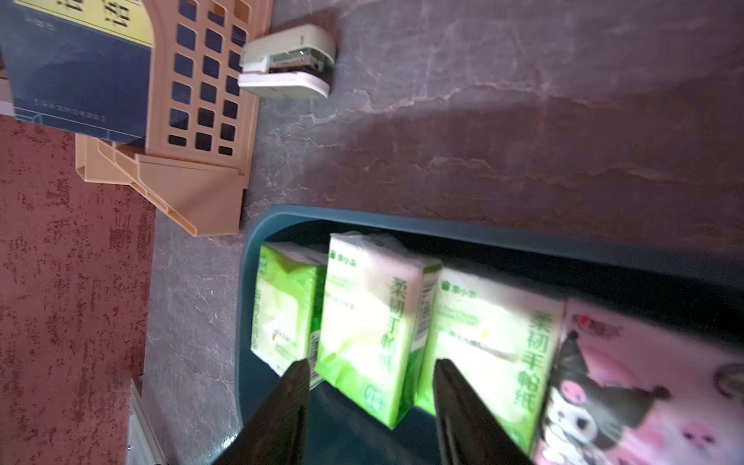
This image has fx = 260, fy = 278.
the pink packet separation from fingertips: 3.6 in
